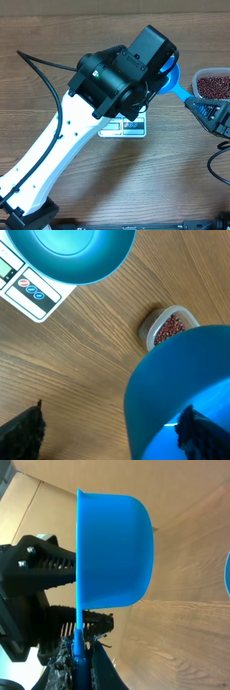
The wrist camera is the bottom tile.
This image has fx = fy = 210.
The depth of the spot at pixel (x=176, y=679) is 555 mm.
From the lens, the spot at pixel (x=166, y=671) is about 608 mm away.
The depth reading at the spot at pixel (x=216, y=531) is 611 mm.
